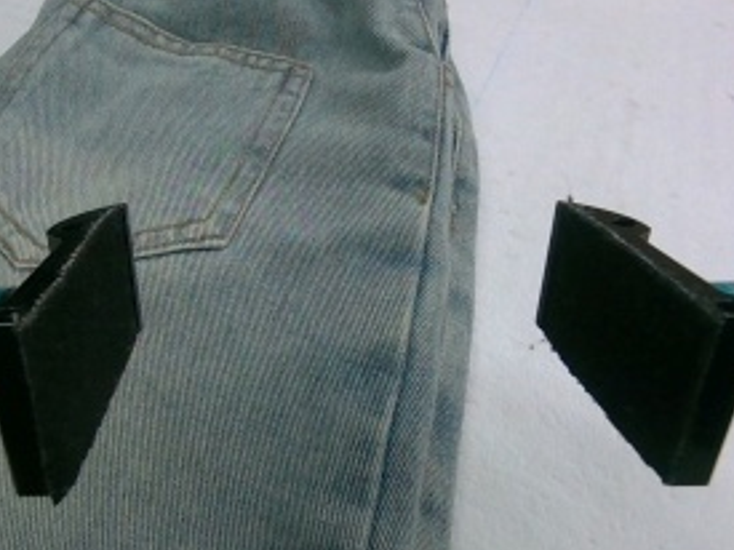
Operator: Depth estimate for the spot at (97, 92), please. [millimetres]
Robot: Its depth is about 198 mm.
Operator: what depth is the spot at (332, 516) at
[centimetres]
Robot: I'd estimate 13.7 cm.
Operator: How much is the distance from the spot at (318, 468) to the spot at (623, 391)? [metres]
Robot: ~0.076 m
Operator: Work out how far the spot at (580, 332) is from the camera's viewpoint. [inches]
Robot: Close to 4.1 in.
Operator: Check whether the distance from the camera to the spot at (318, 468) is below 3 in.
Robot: No.
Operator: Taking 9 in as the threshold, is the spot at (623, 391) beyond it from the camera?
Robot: No.
